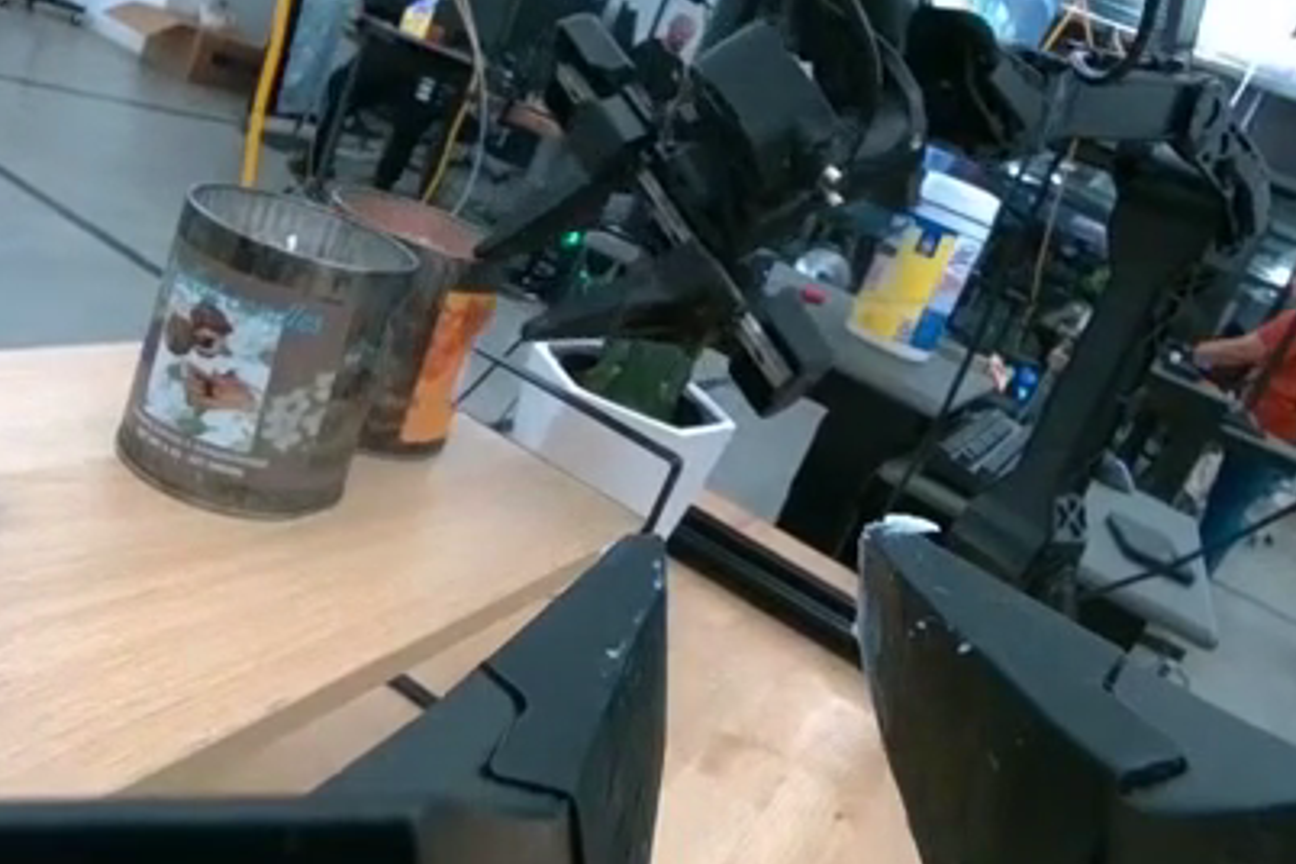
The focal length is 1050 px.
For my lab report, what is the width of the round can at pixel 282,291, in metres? 0.067
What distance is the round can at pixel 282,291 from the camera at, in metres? 0.311
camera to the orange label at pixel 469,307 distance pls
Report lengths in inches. 16.3
